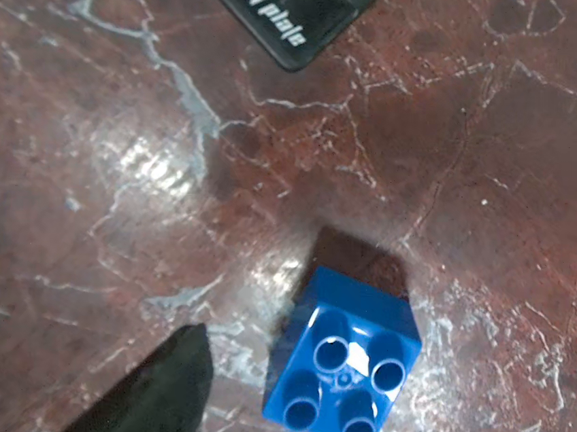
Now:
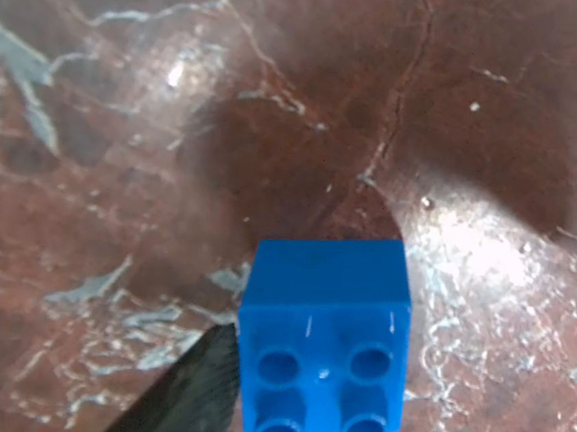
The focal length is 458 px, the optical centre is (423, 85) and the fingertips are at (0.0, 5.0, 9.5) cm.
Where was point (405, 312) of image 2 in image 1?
[415, 349]
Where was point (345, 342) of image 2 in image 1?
[386, 354]
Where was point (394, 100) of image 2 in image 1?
[434, 189]
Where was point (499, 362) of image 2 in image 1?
[469, 414]
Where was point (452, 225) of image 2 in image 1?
[455, 288]
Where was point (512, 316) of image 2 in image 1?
[485, 373]
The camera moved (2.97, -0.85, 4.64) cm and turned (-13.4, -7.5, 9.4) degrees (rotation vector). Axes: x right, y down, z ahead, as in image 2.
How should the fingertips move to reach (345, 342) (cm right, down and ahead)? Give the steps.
Same point in image 1: (386, 354)
Lens distortion: small
With the camera's turn undone = (386, 354) rotated by (13.4, 7.5, -9.4) degrees = (479, 224)
Parallax in x = 479 - 345 = 134 px
Pixels from centre = 479 - 423 = 56 px
Depth = (focal length · move right - pixels from centre · move ahead) / parallax = (458 · 2.97 - 56 · 4.64) / 134 = (1360.26 - 259.84) / 134 = 1100.42 / 134 = 8.2 cm
Right of the camera ≈ -1.4 cm
Down from the camera ≈ 4.3 cm
From the fingertips = (right, down, depth) - fingertips = (-1.4, 4.3, 8.2) - (0.0, 5.0, 9.5) = (-1.4, -0.7, -1.3) cm
If I closed now, would that point be between the fingertips? maybe
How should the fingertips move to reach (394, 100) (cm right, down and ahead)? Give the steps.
Same point in image 1: (434, 189)
Lens distortion: small
With the camera's turn undone = (434, 189) rotated by (13.4, 7.5, -9.4) degrees = (502, 73)
Parallax in x = 502 - 394 = 108 px
Pixels from centre = 502 - 423 = 79 px
Depth = (focal length · move right - pixels from centre · move ahead) / parallax = (458 · 2.97 - 79 · 4.64) / 108 = (1360.26 - 366.56) / 108 = 993.7 / 108 = 9.2 cm
Right of the camera = (x - centre x) · depth / focal length = (394 - 423) · 9.2 / 458 = -0.6 cm
Down from the camera = (y - centre y) · depth / focal length = (100 - 85) · 9.2 / 458 = 0.3 cm
From the fingertips = (right, down, depth) - fingertips = (-0.6, 0.3, 9.2) - (0.0, 5.0, 9.5) = (-0.6, -4.7, -0.3) cm
If I closed now, would that point be between the fingertips? no
